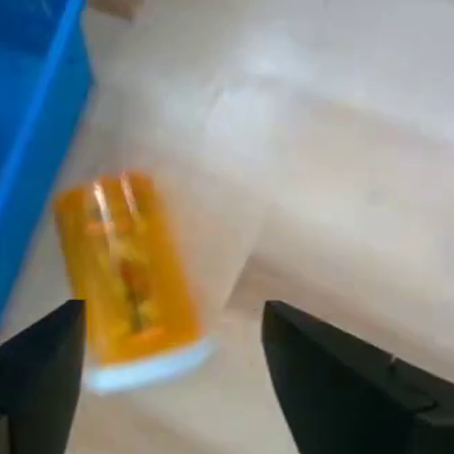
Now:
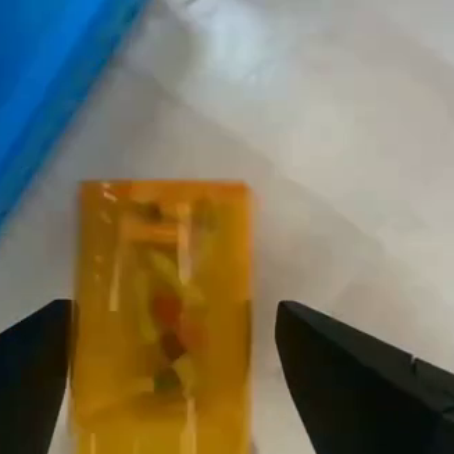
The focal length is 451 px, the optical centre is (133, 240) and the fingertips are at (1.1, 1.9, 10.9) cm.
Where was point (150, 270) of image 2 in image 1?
[109, 251]
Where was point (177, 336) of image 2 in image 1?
[137, 291]
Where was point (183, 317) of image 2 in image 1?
[138, 277]
